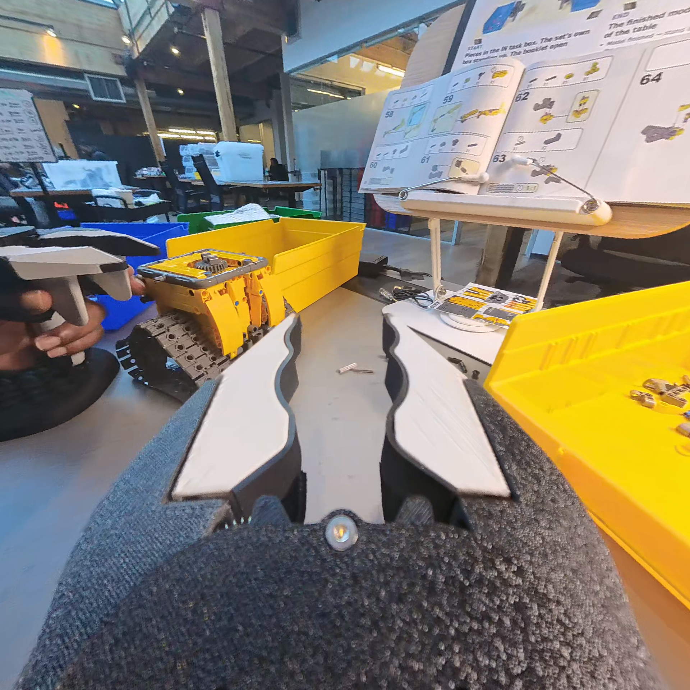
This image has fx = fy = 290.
Input: Find the depth of the spot at (626,363).
Output: Around 273 mm.
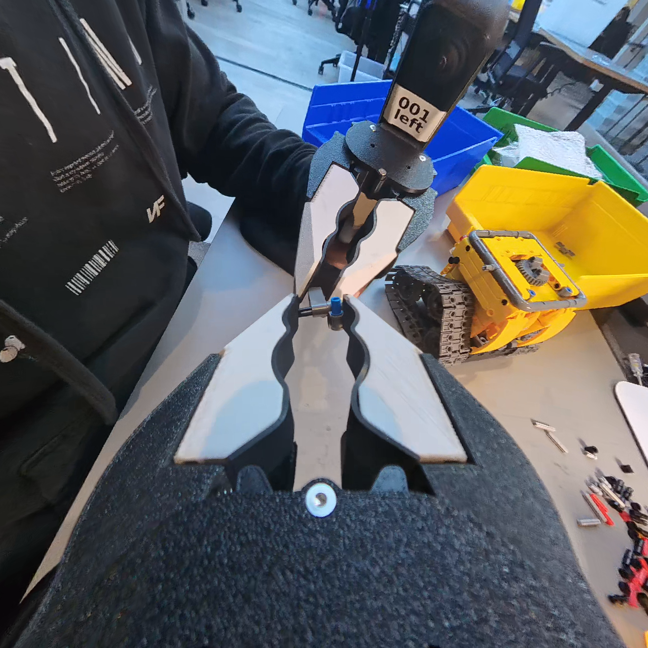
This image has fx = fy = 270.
Input: Find the depth of the spot at (455,45).
Output: Around 145 mm.
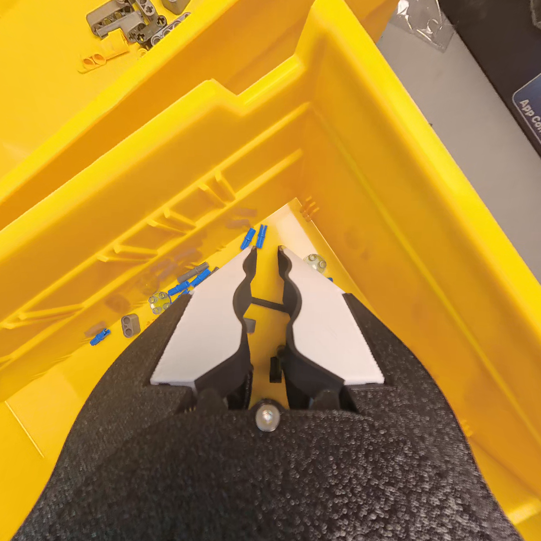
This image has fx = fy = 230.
Input: Find the depth of the spot at (278,188).
Output: Around 123 mm.
